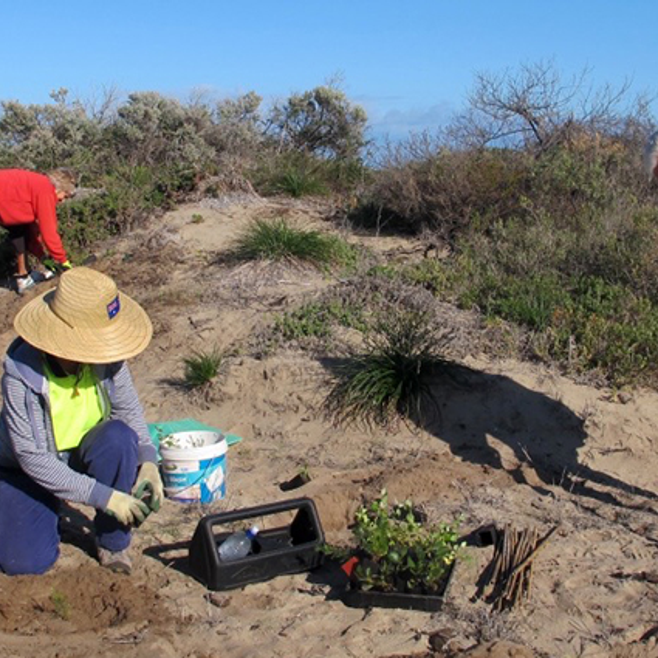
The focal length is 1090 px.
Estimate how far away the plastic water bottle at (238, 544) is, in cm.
466.4
